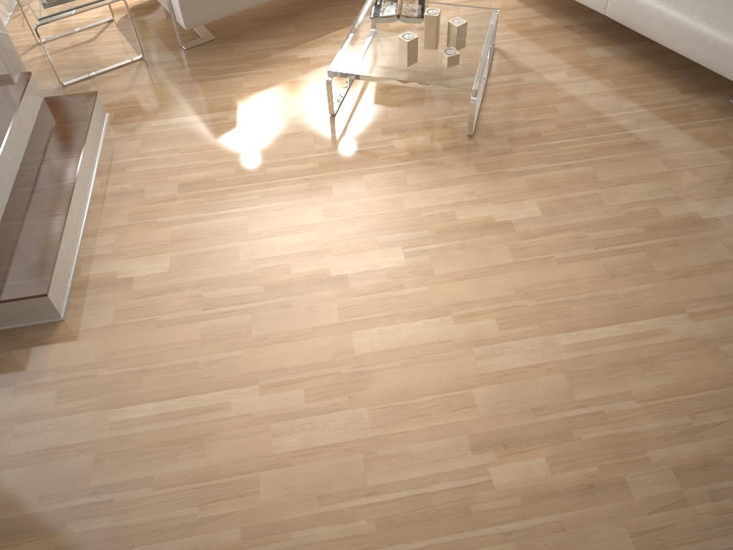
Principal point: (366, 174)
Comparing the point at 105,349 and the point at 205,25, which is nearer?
the point at 105,349

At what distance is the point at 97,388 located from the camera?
208 cm

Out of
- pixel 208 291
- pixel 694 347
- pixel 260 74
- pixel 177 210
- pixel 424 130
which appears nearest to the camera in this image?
pixel 694 347

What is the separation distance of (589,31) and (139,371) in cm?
287

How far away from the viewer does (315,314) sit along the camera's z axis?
2254mm

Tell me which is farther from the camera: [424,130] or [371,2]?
[371,2]

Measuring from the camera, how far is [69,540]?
175cm

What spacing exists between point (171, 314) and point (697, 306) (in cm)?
188

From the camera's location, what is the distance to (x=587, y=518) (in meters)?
1.74

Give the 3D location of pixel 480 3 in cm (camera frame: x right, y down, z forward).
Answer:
(69, -103, 379)

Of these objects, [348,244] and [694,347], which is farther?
[348,244]

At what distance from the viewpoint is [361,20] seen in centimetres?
322

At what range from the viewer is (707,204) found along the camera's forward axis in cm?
256

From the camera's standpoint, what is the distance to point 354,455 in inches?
74.4

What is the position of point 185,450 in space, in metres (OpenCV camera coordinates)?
(-0.56, 0.84, 1.92)

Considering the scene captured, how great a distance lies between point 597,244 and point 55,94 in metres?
2.75

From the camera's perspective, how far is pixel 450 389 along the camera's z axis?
203 centimetres

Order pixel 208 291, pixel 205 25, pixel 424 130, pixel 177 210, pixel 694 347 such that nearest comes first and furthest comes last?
1. pixel 694 347
2. pixel 208 291
3. pixel 177 210
4. pixel 424 130
5. pixel 205 25

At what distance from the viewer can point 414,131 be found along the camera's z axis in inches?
117

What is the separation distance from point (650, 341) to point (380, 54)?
1691 mm

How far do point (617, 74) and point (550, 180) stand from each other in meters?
0.90

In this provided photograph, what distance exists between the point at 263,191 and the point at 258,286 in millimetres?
500

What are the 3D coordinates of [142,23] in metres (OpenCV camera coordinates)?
(-1.35, -0.91, 3.77)
